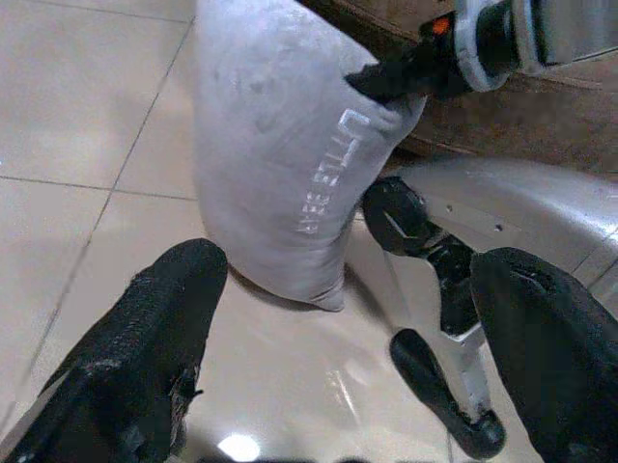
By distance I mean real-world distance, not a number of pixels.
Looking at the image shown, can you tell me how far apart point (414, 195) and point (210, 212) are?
27.6 cm

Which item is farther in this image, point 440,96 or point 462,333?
point 462,333

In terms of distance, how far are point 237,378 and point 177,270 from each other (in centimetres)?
53.6

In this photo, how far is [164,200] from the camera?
2.272 ft

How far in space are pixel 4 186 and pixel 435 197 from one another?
71.4 centimetres

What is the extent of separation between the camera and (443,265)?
40.3 centimetres

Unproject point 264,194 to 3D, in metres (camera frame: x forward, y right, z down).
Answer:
(0.435, -0.055, -0.039)

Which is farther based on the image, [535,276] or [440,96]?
[440,96]

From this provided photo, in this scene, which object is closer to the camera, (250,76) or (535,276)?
(535,276)

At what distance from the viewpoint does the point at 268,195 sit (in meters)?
0.433

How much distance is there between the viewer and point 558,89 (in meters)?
0.408

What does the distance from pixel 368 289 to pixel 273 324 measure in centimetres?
17.1

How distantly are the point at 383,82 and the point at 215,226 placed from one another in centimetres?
30.9

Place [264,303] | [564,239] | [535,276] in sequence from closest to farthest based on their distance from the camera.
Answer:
[535,276] < [564,239] < [264,303]

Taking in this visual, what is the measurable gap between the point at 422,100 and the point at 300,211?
0.167 metres

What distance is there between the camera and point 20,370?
529 mm

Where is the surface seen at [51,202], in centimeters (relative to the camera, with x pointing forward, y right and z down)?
(66.7, -44.4, -4.7)

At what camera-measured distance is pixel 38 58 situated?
33.12 inches

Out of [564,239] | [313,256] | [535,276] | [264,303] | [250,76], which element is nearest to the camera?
[535,276]

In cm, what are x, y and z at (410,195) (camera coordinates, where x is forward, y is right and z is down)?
(36.8, 9.0, -3.2)

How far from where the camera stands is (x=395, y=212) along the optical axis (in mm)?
378

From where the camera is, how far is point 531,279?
81 millimetres

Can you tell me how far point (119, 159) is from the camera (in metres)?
0.729
